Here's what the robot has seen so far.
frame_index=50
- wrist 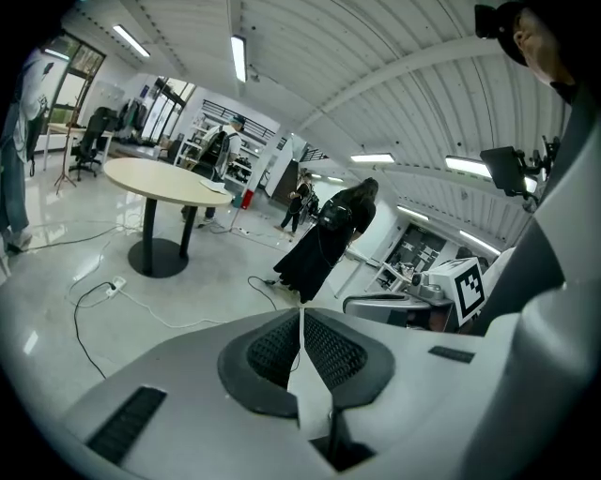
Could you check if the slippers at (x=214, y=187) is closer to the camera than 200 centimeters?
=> Yes
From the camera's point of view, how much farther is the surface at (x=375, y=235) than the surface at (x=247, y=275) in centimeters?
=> Roughly 356 centimeters
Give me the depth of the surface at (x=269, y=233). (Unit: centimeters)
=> Roughly 302 centimeters
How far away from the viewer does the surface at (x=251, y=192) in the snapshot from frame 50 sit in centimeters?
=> Roughly 358 centimeters
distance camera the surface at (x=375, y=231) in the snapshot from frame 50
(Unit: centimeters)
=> Roughly 500 centimeters
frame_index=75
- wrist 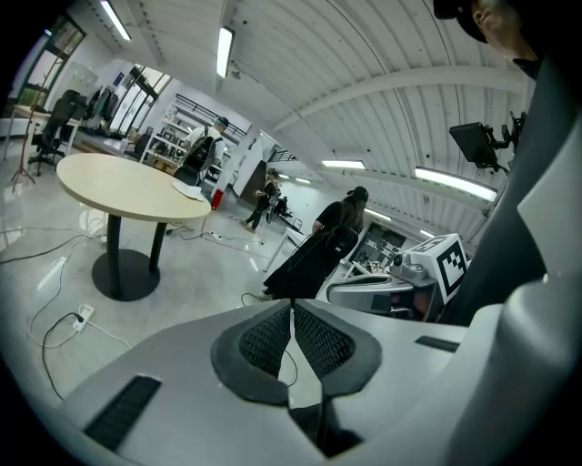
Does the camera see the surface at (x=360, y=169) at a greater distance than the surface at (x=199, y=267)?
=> Yes
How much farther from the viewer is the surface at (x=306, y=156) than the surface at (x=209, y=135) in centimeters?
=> Roughly 302 centimeters
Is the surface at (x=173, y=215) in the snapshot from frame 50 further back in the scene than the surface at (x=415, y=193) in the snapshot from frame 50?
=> No
